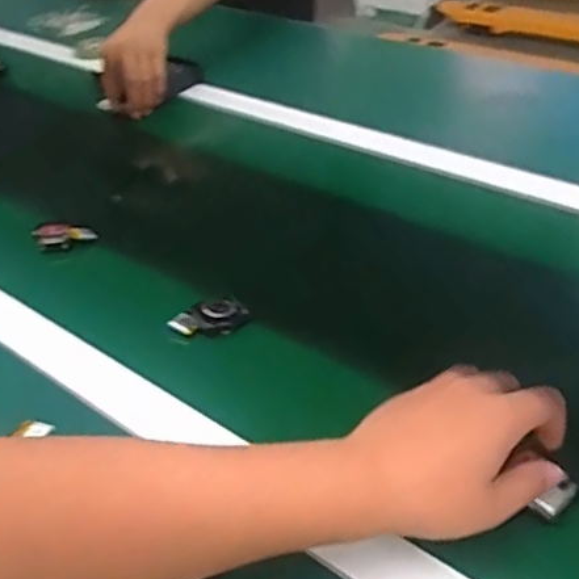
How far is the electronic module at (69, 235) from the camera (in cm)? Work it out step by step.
Endpoints: (32, 237), (98, 237)
Physical size ≈ 6.4 cm
Size in the image = 98 - 32 = 66 px
Focal length ≈ 740 px
Distance from the camera = focal length × physical size / size in the image = 740 × 6.4 / 66 = 71.8 cm
